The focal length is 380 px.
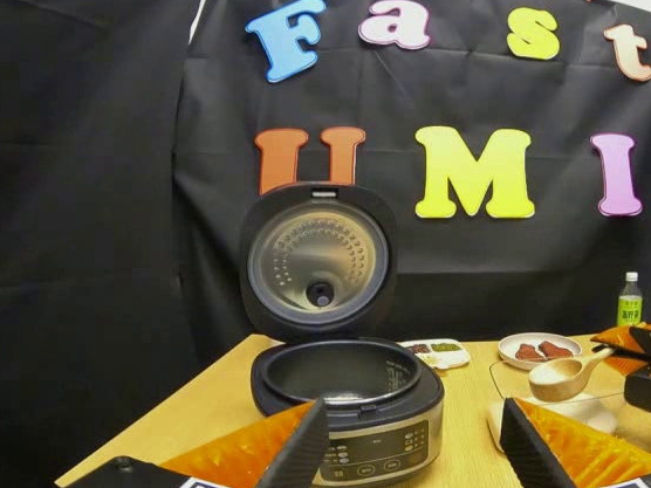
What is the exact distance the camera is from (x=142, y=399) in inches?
34.69

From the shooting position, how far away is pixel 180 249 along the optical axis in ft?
3.482

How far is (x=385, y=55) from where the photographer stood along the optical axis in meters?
0.958

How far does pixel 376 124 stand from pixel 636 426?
0.981m

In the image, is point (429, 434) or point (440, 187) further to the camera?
point (440, 187)

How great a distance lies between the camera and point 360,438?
318 mm

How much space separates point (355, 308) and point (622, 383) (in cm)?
51.8

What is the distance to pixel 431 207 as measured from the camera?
0.955 meters

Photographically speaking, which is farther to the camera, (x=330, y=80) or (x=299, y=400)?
(x=330, y=80)

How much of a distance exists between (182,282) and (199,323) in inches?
5.85

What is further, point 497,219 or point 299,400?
point 497,219

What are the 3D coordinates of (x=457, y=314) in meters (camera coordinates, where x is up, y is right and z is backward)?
(-0.221, 0.352, -0.956)

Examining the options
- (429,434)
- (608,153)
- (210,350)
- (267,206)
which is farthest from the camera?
(210,350)

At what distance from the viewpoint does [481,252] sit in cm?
93.3

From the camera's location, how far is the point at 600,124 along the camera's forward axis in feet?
2.727

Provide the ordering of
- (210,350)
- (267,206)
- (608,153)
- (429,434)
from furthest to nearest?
(210,350)
(608,153)
(267,206)
(429,434)

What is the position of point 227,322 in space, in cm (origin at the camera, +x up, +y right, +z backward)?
(-26.1, -30.5, -108.3)

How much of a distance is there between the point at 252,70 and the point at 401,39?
46.1cm

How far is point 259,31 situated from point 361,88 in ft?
1.431

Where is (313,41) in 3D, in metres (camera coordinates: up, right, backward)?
(0.693, -0.081, -0.993)

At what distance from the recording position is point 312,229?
0.504 metres

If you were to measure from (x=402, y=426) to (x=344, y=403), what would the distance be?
63 millimetres

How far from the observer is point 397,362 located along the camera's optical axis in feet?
1.588
